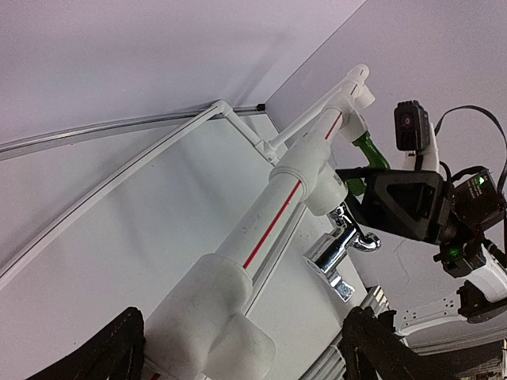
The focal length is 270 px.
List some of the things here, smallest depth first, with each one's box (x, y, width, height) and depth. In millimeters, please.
white PVC pipe: [216, 174, 87, 94]; 145 mm
white PVC pipe: [0, 104, 223, 186]; 394 mm
white PVC pipe: [215, 100, 46, 46]; 756 mm

